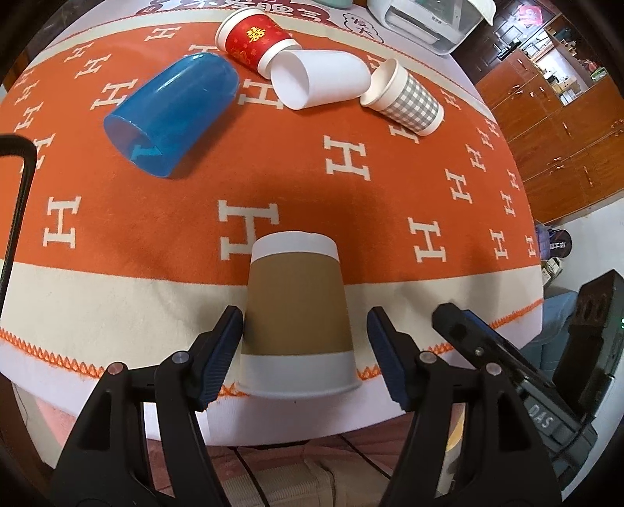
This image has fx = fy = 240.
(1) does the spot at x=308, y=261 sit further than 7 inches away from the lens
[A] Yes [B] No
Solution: B
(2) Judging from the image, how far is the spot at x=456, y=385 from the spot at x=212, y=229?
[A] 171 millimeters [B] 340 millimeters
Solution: A
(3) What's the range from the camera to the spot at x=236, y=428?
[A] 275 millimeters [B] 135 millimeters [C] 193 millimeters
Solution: B
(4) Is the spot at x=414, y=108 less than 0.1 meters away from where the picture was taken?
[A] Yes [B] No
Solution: B
